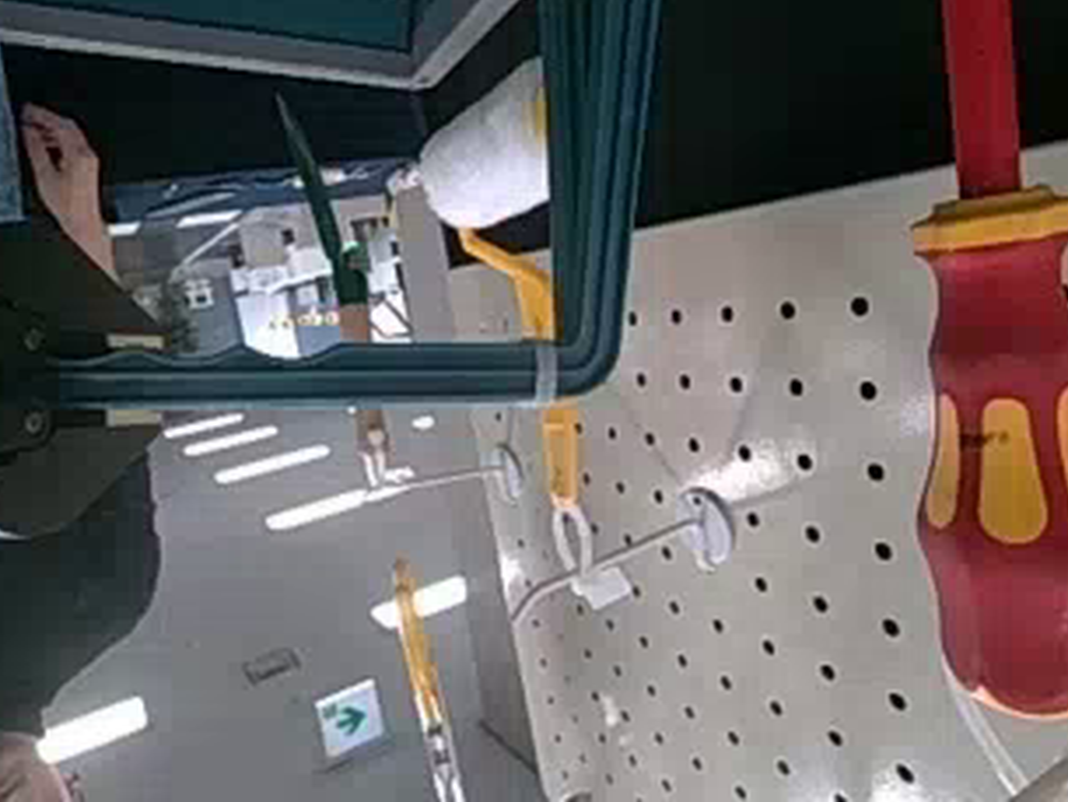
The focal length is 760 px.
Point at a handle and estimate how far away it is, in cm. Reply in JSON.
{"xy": [1024, 527], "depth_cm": 13.0}
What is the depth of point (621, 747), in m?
0.43
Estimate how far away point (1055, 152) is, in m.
0.19
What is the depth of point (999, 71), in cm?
12.6
